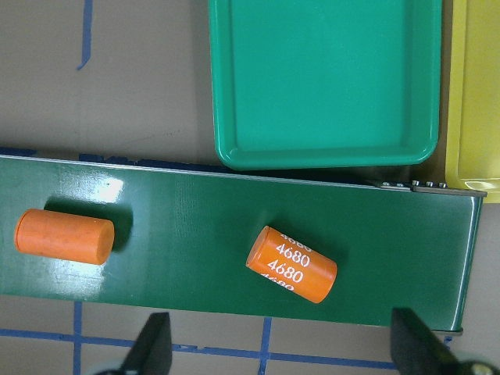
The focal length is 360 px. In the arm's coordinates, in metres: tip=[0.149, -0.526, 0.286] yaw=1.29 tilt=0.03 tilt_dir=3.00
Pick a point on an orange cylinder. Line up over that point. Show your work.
Orange cylinder: at (45, 233)
Where the gripper would land: (265, 227)
Error right in the image: about -0.215 m
Error up in the image: about 0.002 m
Image right, in the arm's axes = (cos(yaw), sin(yaw)) = (cos(1.29), sin(1.29)) = (0.277, 0.961)
Image up, in the arm's axes = (-sin(yaw), cos(yaw)) = (-0.961, 0.277)
Move = error right * image right + error up * image up = -0.215 * (0.277, 0.961) + 0.002 * (-0.961, 0.277) = (-0.061, -0.206) m
Target = tip + move = (0.149, -0.526) + (-0.061, -0.206) = (0.088, -0.732) m
Distance to move = sqrt((-0.061)^2 + (-0.206)^2) = 0.215 m
Lined up before the move (within 0.02 m)? 0.215 >= 0.02, so no
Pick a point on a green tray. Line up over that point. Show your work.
Green tray: at (325, 82)
Where the gripper would land: (265, 227)
Error right in the image: about 0.075 m
Error up in the image: about 0.158 m
Image right, in the arm's axes = (cos(yaw), sin(yaw)) = (cos(1.29), sin(1.29)) = (0.277, 0.961)
Image up, in the arm's axes = (-sin(yaw), cos(yaw)) = (-0.961, 0.277)
Move = error right * image right + error up * image up = 0.075 * (0.277, 0.961) + 0.158 * (-0.961, 0.277) = (-0.131, 0.116) m
Target = tip + move = (0.149, -0.526) + (-0.131, 0.116) = (0.018, -0.410) m
Distance to move = sqrt((-0.131)^2 + 0.116^2) = 0.175 m
Lined up before the move (within 0.02 m)? 0.175 >= 0.02, so no
